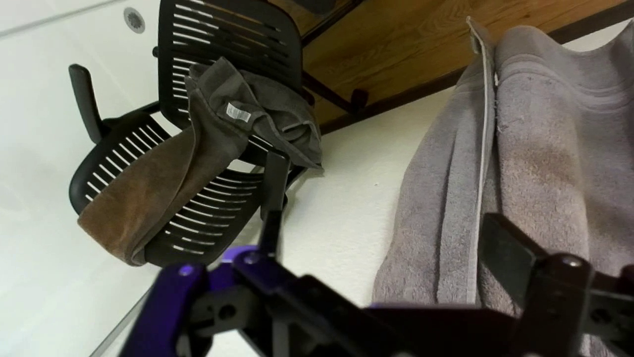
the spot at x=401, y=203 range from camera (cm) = 53.5
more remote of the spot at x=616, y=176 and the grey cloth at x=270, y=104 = grey cloth at x=270, y=104
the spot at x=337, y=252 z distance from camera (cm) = 76.1
